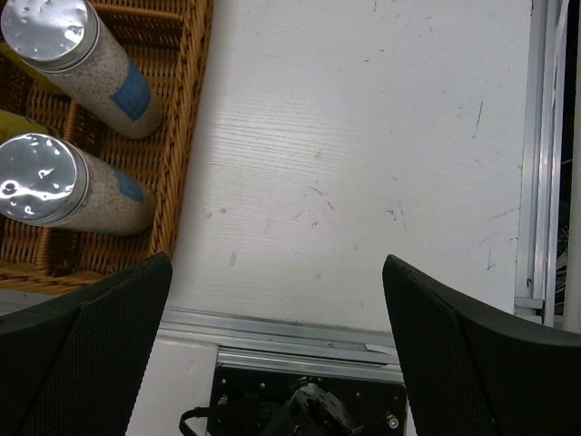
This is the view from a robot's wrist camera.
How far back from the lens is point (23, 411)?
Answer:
70 millimeters
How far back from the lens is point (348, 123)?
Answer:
391 millimeters
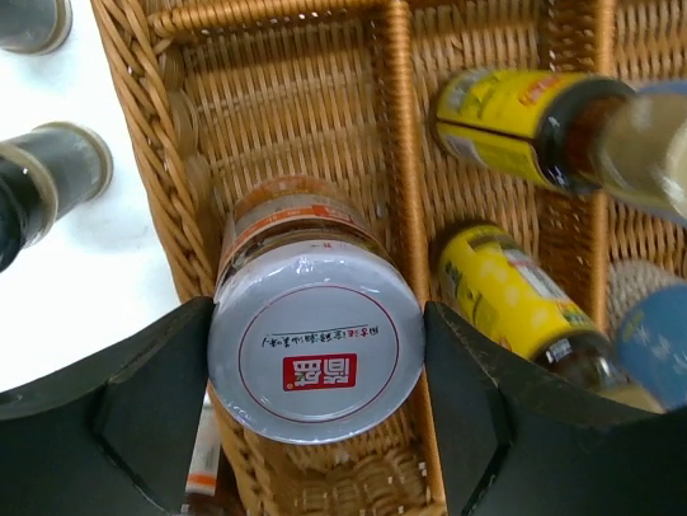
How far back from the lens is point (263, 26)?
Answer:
218 millimeters
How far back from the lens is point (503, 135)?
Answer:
176 millimeters
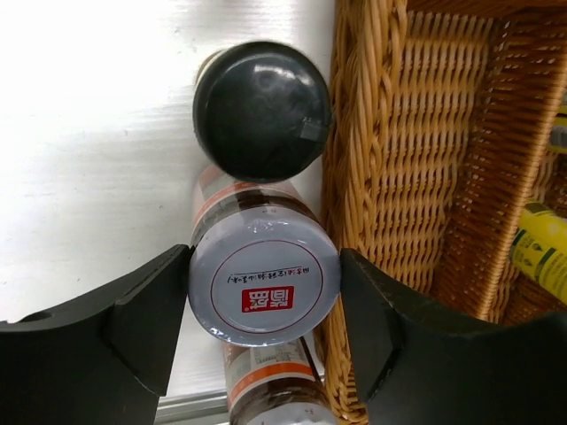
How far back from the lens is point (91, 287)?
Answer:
220 millimeters
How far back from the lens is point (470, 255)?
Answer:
229 millimeters
